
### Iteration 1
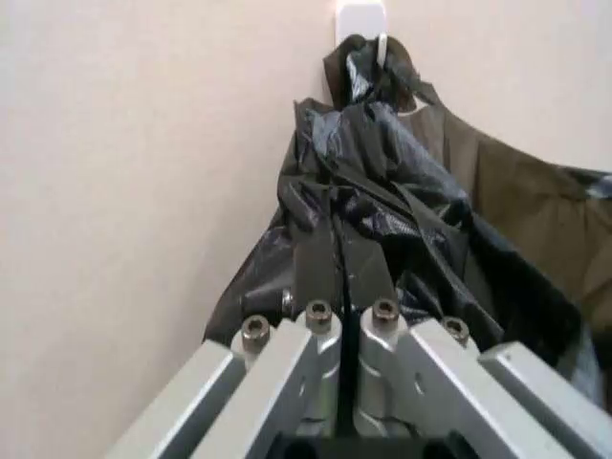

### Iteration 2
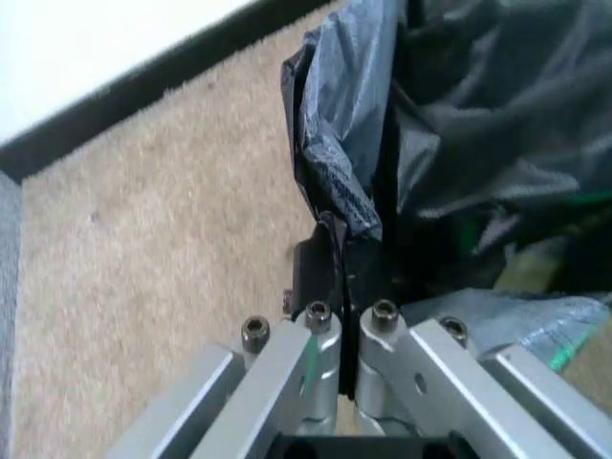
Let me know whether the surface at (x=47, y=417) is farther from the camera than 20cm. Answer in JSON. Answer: {"value": true}
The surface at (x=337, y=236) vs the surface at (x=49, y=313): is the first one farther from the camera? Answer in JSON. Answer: {"value": false}
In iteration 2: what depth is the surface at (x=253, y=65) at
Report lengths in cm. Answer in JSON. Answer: {"value_cm": 51.5}
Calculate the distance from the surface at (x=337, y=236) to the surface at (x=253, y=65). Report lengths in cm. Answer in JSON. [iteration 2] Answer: {"value_cm": 45.4}
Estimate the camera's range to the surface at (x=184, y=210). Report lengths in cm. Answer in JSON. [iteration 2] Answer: {"value_cm": 42.5}
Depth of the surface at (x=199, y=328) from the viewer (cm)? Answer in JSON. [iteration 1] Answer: {"value_cm": 28.2}
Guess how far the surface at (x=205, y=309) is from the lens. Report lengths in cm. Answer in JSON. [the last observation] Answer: {"value_cm": 36.4}
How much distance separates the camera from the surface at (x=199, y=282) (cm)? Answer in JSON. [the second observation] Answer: {"value_cm": 37.8}
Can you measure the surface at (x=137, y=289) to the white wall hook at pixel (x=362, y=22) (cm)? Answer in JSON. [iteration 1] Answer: {"value_cm": 25.6}
